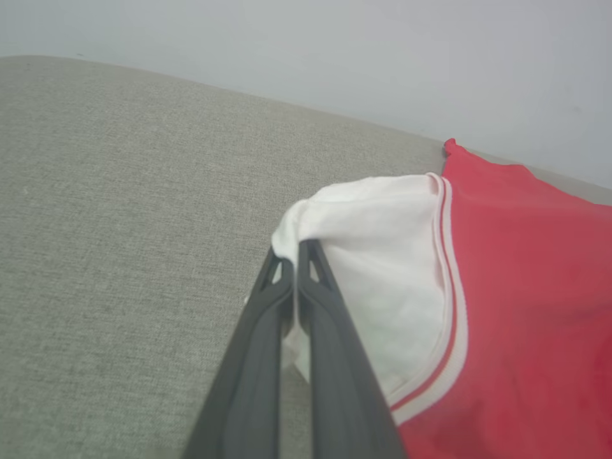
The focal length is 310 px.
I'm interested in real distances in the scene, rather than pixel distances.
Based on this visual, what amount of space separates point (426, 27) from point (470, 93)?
6.04 inches

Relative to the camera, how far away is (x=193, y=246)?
0.198 meters

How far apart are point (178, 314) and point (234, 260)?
0.151 feet

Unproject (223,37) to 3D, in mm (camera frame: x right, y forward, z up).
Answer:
(-137, 499, 317)

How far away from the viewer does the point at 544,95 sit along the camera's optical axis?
1.856ft

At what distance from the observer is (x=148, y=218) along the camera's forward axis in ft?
0.672

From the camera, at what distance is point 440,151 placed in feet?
1.314

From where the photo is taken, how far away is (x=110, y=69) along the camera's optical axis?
1.199ft

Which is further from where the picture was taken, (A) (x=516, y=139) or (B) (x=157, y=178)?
(A) (x=516, y=139)

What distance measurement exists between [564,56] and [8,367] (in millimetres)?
794

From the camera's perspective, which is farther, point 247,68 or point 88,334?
point 247,68

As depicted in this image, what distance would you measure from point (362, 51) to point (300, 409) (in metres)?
0.542

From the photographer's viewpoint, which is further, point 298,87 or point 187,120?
point 298,87

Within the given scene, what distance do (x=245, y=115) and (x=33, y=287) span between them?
25.5 cm

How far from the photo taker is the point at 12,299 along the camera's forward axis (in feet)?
0.500

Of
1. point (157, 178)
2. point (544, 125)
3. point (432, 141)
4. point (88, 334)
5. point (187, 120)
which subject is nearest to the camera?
point (88, 334)

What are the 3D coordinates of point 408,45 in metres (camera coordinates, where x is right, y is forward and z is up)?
(0.172, 0.509, 0.311)

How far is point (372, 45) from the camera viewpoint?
0.509m

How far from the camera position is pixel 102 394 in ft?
0.453

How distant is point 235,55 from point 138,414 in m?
0.539

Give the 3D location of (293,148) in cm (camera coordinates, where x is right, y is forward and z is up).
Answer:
(-1.3, 31.0, 8.2)

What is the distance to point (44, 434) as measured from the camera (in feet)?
0.408

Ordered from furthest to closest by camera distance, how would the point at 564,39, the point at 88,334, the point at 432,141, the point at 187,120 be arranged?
the point at 564,39 → the point at 432,141 → the point at 187,120 → the point at 88,334
